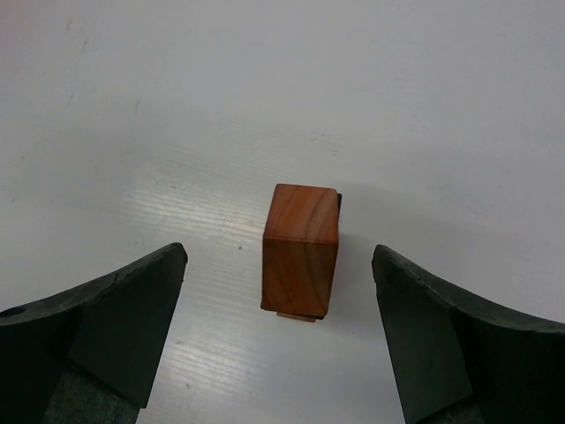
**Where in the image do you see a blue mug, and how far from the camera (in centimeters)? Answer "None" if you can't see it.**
None

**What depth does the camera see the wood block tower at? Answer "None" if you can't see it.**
Around 15 centimeters

